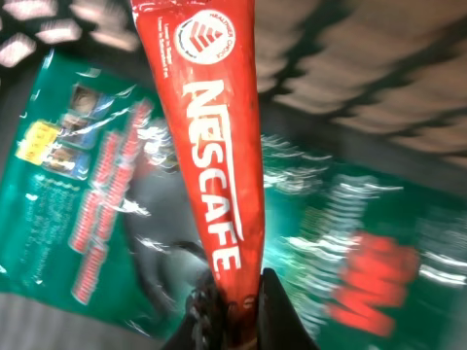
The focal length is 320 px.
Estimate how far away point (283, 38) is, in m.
0.116
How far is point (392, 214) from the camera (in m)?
0.186
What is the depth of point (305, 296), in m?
0.185
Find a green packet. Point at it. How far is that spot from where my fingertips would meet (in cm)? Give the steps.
Where the fingertips would meet: at (241, 287), depth ≈ 9.5 cm
Green packet: at (58, 259), depth ≈ 17.8 cm
Forward = object depth - fingertip depth = 17.8 - 9.5 = 8.3 cm
Right of the fingertips ≈ -10.5 cm
Down from the fingertips ≈ 1.4 cm
Distance = sqrt(forward^2 + right^2 + down^2) = sqrt(8.3^2 + (-10.5)^2 + 1.4^2) = 13.5 cm
